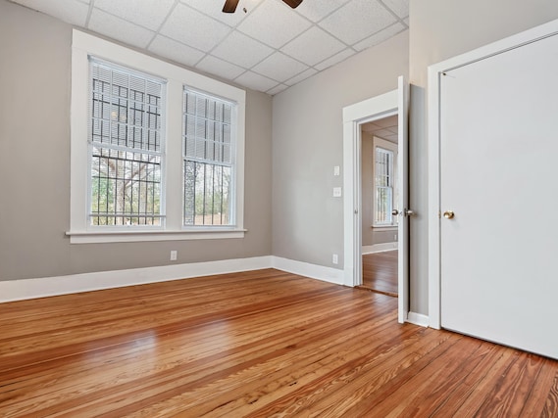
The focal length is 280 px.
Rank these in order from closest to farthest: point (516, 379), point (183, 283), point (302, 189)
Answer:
point (516, 379) < point (183, 283) < point (302, 189)

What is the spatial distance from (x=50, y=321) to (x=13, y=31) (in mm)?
2775

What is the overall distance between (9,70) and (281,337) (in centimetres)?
353

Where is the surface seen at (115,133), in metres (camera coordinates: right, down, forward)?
(-1.95, -0.90, 3.37)

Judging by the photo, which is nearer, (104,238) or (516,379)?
(516,379)

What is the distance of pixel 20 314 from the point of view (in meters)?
2.36

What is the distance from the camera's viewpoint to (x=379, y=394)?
4.49ft

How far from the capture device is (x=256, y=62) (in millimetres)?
3753

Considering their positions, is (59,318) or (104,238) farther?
(104,238)

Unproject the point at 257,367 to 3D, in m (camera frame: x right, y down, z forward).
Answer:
(-0.12, 0.89, 1.60)

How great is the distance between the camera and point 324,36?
320cm

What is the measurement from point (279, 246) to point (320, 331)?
2554 millimetres

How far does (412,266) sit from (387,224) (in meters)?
4.92

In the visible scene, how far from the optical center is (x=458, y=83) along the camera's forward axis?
215 centimetres

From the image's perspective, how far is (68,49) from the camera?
301 centimetres

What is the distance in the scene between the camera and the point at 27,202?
279 centimetres

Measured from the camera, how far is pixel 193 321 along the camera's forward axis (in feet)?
7.49

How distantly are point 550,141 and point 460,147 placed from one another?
490mm

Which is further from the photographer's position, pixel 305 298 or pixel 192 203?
pixel 192 203

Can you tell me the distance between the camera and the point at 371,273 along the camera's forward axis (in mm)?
4255

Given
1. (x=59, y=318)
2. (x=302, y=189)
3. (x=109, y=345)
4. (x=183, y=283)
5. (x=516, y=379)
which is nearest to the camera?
(x=516, y=379)

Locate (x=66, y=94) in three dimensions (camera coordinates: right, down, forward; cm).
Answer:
(-227, -122, 300)

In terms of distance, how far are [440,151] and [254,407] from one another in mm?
2140
